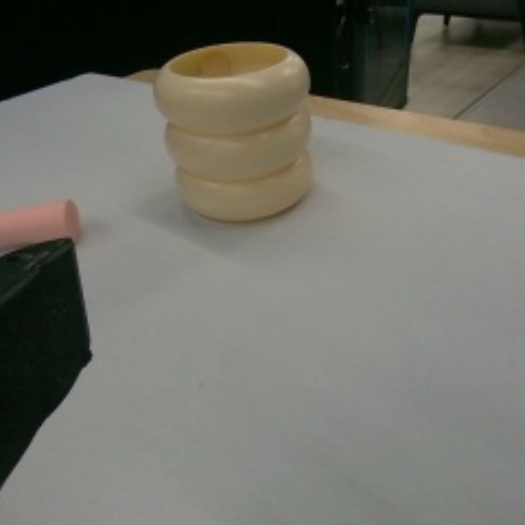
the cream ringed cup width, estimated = 9.6 cm
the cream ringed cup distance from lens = 29.2 cm
